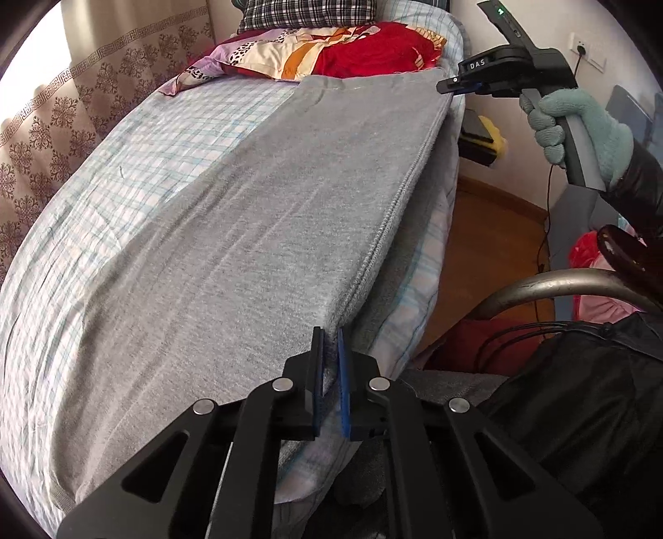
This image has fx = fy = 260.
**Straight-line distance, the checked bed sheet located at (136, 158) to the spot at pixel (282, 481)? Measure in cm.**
My estimate is 51.3 centimetres.

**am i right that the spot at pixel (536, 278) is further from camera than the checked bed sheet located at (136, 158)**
No.

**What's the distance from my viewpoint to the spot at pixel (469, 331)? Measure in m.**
The depth is 0.237 metres.

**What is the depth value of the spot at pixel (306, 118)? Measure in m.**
The spot at pixel (306, 118) sits about 0.274 metres away.

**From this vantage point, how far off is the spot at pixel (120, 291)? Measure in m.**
The spot at pixel (120, 291) sits about 0.192 metres away.

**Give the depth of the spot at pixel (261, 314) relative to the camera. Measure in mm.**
That's 164 millimetres.

